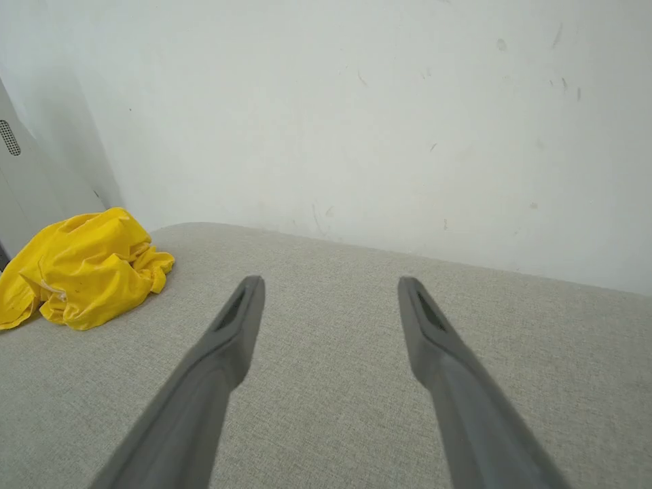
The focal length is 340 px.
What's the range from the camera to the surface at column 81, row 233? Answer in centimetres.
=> 40.4 cm
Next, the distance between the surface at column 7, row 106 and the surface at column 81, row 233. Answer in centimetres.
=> 69.3 cm
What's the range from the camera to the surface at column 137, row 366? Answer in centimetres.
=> 28.8 cm
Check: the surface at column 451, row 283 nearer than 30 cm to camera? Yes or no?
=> no
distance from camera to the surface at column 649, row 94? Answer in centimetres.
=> 35.8 cm
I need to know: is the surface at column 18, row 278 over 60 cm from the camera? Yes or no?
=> no
